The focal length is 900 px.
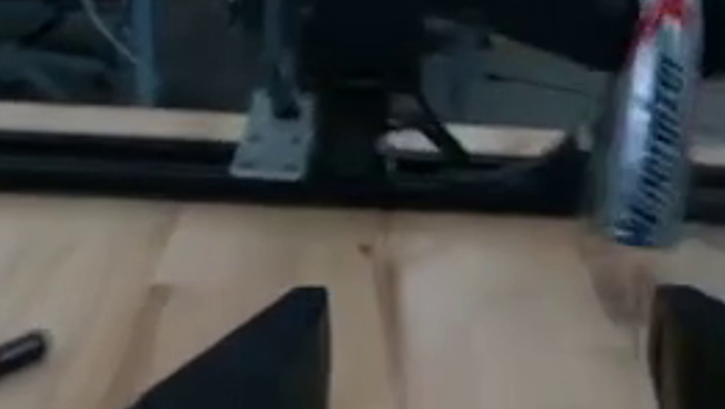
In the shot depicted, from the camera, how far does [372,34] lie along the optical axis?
58.4 cm

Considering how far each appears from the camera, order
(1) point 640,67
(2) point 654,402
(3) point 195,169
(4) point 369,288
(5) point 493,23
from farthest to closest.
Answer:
(3) point 195,169 → (4) point 369,288 → (2) point 654,402 → (5) point 493,23 → (1) point 640,67

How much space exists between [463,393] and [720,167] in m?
0.369

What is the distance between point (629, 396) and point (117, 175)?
38.3 cm

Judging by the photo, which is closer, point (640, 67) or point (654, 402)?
point (640, 67)

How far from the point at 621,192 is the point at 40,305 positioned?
446 mm

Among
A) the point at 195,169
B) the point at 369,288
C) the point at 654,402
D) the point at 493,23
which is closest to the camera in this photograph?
the point at 493,23

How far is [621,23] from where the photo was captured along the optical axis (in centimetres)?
13.8

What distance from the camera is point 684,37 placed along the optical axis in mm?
136

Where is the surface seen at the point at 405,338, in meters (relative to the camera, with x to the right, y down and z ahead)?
(0.024, 0.074, 0.500)

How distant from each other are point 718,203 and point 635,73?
0.570 meters

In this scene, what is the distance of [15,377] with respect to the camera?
0.451m

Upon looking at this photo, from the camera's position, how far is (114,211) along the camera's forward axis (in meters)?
0.626

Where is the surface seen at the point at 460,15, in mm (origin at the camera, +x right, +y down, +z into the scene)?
(21, -40, 188)

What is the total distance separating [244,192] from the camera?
64.8 cm

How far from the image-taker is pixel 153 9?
116.90 inches

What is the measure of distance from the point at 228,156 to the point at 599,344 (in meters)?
0.315

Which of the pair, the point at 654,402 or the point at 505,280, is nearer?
the point at 654,402

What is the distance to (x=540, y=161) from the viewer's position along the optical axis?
0.655m

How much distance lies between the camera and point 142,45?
3006 millimetres

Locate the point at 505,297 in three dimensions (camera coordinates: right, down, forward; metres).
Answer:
(0.088, 0.056, 0.547)

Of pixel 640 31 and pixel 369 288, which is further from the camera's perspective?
pixel 369 288
